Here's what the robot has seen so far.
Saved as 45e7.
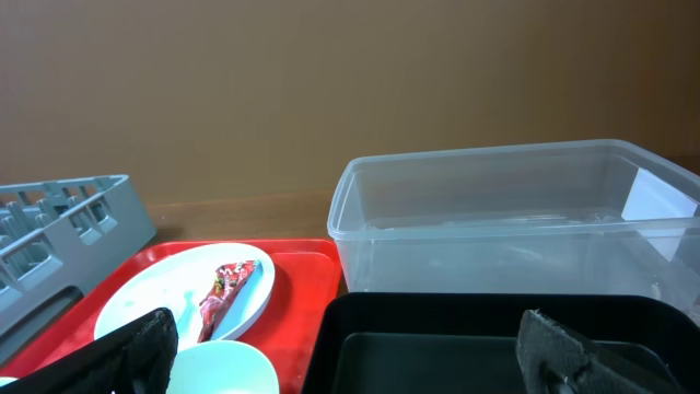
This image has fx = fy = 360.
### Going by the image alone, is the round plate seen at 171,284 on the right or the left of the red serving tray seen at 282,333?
Left

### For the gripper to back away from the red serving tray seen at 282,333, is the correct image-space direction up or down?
Up

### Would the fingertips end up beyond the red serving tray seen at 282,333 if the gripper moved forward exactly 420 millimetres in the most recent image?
Yes

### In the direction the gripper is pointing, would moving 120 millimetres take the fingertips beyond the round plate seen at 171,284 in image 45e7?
No

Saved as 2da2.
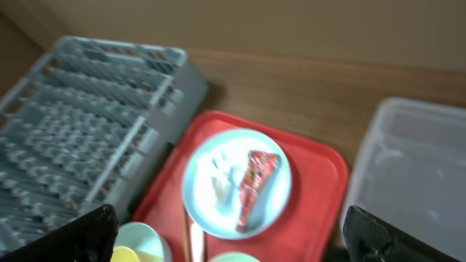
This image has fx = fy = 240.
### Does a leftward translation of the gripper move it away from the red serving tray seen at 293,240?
Yes

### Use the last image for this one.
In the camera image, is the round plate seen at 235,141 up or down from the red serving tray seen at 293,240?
Up

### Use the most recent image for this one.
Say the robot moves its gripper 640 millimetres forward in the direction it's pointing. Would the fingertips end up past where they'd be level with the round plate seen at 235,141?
Yes

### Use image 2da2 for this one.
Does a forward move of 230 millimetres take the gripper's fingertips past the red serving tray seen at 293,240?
Yes

